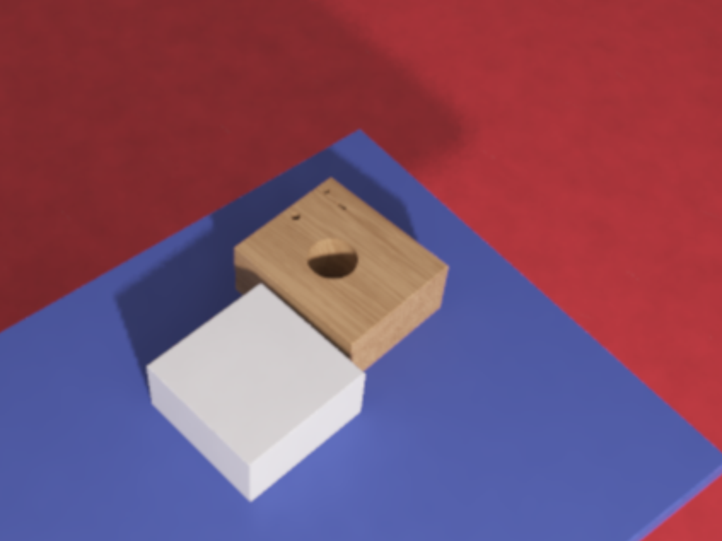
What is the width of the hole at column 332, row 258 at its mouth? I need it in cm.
5
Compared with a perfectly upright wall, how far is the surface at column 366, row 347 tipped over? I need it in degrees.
0
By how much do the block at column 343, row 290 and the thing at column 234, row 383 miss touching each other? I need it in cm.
1
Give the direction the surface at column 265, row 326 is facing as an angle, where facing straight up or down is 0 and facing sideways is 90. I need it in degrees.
0
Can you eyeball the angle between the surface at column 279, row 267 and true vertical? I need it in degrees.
90
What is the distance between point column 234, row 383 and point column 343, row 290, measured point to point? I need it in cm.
15
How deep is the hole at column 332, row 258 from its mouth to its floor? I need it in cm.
6
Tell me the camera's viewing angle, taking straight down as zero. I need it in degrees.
38
